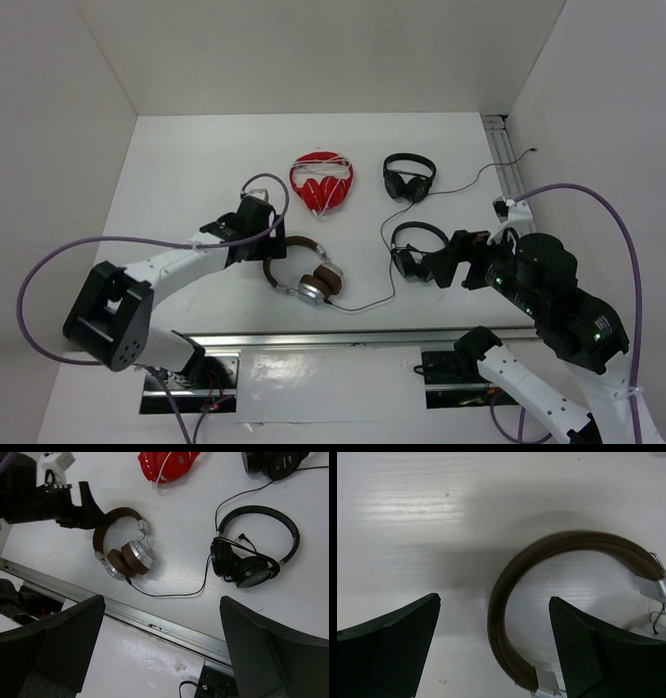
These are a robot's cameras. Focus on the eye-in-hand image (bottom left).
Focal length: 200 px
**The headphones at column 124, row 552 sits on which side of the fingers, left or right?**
left

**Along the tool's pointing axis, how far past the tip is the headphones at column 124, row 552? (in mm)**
235 mm

